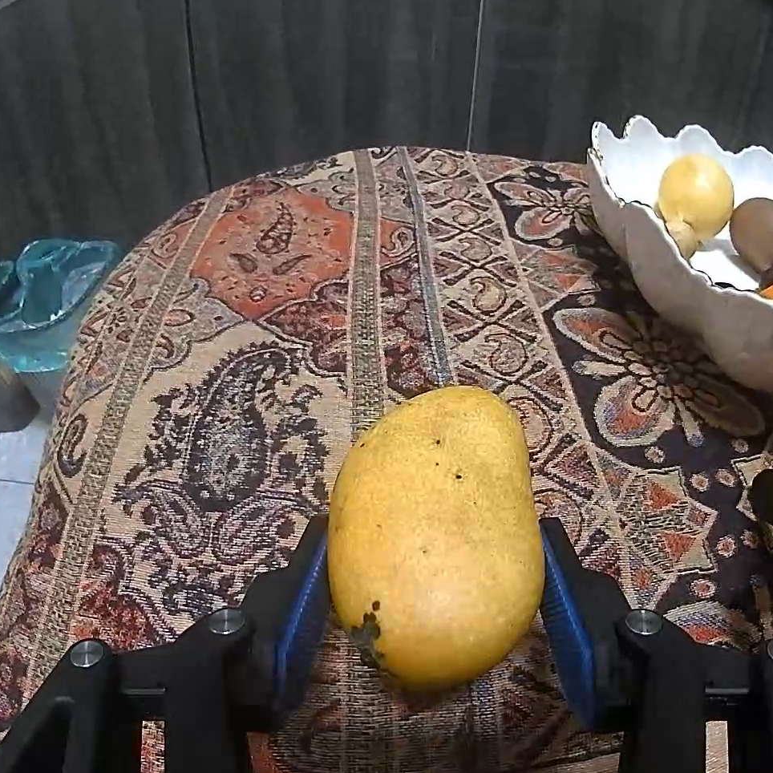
With y measured upward from the image's bottom edge, which of the mango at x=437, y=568 or the kiwi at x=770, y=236 comes first when sorting by y ascending?
Answer:
The mango
For someone facing the camera, would it be right to tell them the mango is on their right compared to the kiwi?
Answer:
Yes
If x runs from the photo's left edge rightward, is the mango's x minus the kiwi's x positive?
Answer:
No
Left or right: which direction should I push the white scalloped bowl at x=690, y=297 to close its gap with the photo's centre line?
Answer:
Left
In a list sorted by decreasing x-coordinate, would an object exactly at the image centre come after or before the white scalloped bowl at x=690, y=297?
Answer:
After
